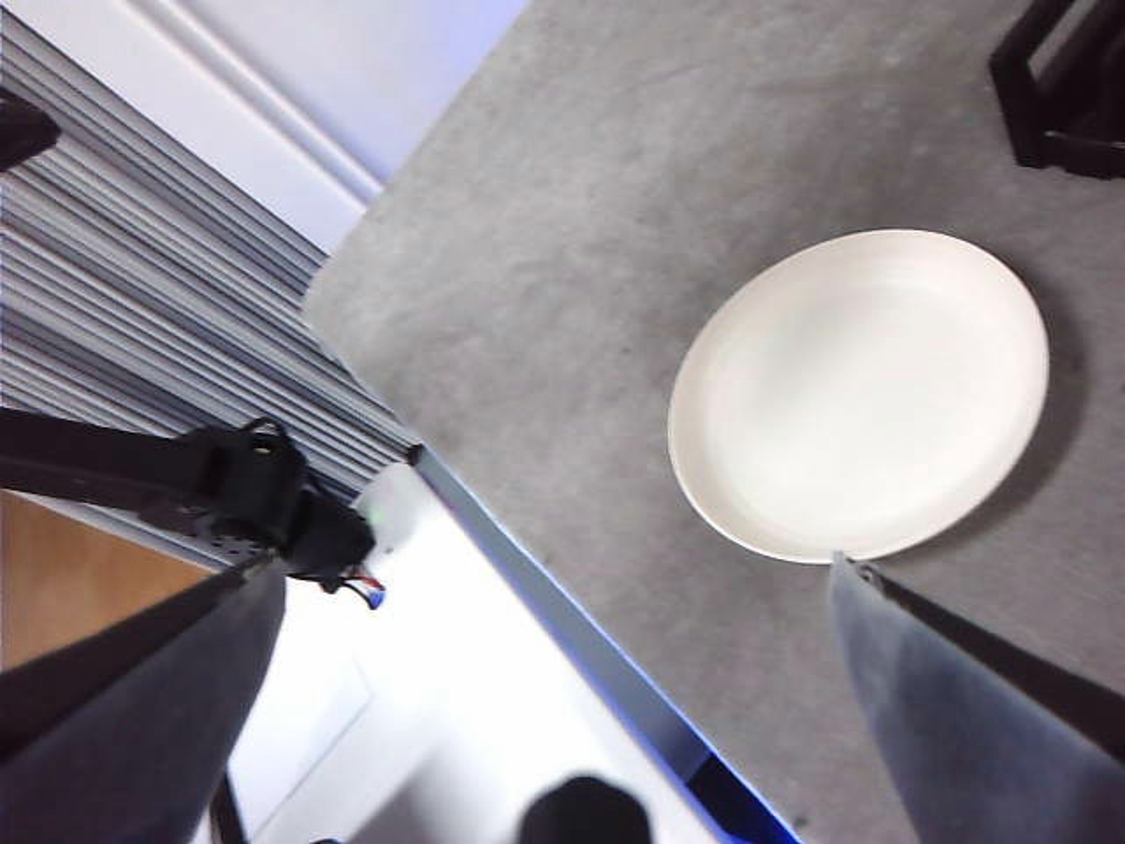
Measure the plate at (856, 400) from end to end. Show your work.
True span ~ 19.9 cm
Edges: (681, 486), (1036, 309)
Span in the image = sqrt((1036 - 681)**2 + (486 - 309)**2) = 397 px
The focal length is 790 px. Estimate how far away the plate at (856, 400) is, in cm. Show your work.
Depth = focal length * true span / span in the image = 790 * 19.9 / 397 = 39.6 cm
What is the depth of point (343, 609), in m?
0.61
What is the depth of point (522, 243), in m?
0.70
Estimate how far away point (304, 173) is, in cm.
149.6
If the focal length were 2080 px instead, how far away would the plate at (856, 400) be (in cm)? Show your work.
Depth = focal length * true span / span in the image = 2080 * 19.9 / 397 = 104.3 cm
